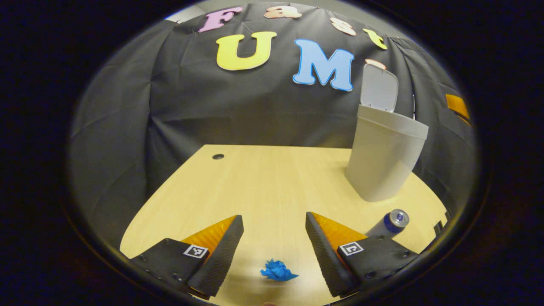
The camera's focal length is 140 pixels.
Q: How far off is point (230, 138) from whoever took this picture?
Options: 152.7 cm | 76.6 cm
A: 76.6 cm
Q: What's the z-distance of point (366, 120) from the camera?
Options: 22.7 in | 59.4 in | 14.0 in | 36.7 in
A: 14.0 in
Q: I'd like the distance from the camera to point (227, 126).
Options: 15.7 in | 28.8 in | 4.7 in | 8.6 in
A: 28.8 in
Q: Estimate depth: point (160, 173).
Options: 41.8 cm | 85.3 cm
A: 85.3 cm
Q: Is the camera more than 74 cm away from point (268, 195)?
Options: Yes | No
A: No
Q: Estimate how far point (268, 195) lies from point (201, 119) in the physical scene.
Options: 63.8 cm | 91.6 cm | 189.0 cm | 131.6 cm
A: 63.8 cm
